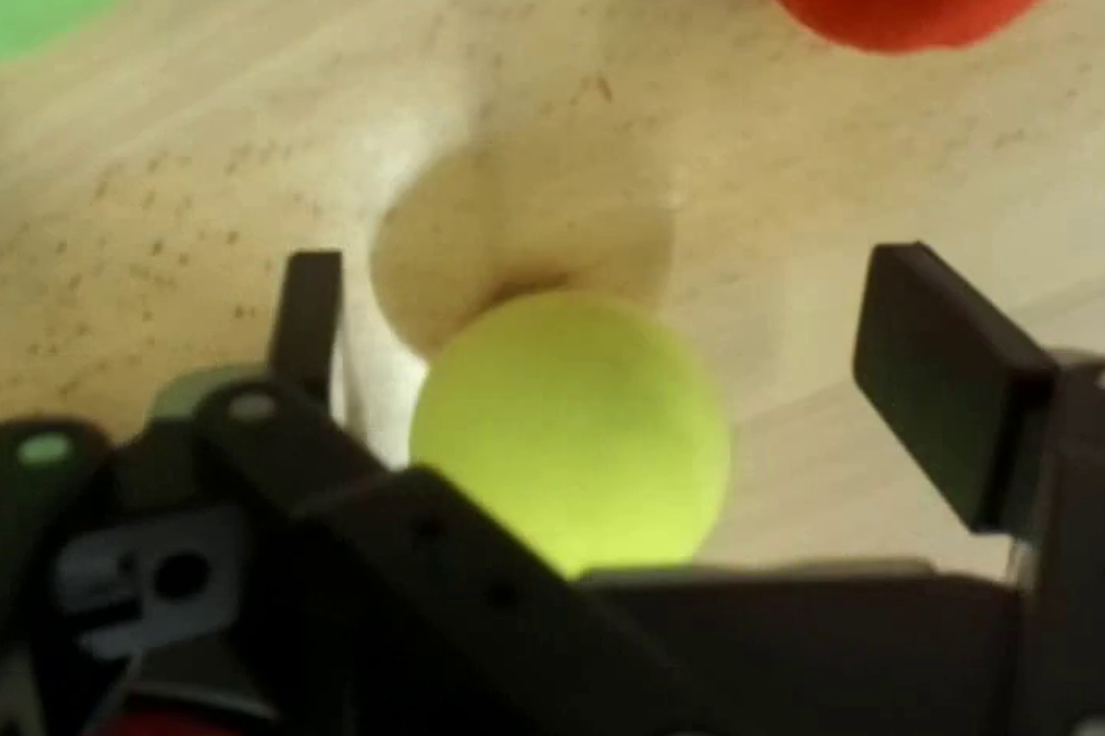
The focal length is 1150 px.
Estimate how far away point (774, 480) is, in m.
0.277
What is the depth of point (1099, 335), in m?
0.261
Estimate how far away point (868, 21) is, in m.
0.162
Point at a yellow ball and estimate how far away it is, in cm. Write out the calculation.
Pixel: (571, 419)
Endpoints: (459, 334), (713, 526)
Size in pixels = sqrt((713 - 459)^2 + (526 - 334)^2) = 318 px
Real size: about 5.4 cm
Depth = focal length * real size / size in pixels = 1150 * 5.4 / 318 = 19.5 cm
